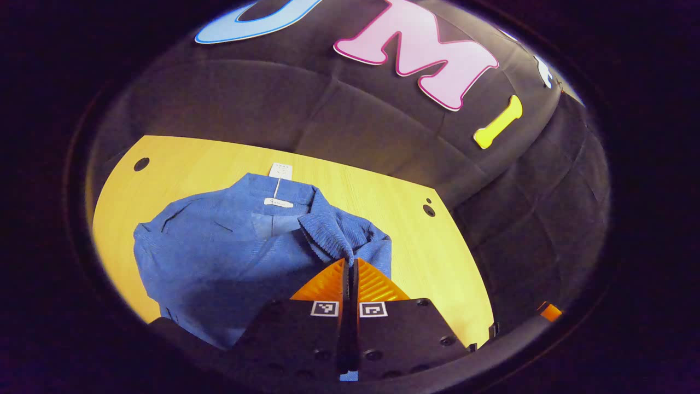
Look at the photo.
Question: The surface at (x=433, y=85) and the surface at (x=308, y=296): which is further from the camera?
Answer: the surface at (x=433, y=85)

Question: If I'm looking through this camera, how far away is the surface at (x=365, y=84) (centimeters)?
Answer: ~26.8 centimetres

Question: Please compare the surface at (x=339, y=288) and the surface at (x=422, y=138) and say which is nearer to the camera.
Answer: the surface at (x=339, y=288)

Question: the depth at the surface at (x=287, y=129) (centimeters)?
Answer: ~35.3 centimetres

